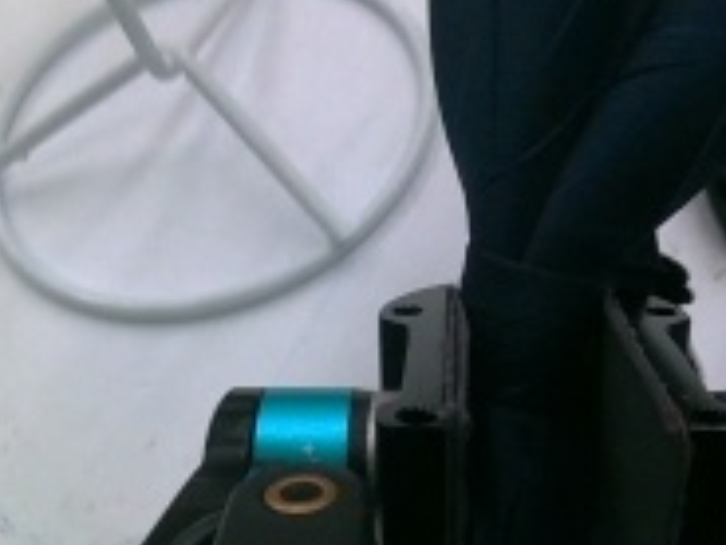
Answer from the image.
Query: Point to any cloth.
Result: (613, 65)
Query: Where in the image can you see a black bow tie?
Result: There isn't a black bow tie in this view.
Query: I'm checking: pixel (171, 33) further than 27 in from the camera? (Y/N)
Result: N
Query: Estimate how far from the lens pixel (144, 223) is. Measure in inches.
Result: 9.7 in
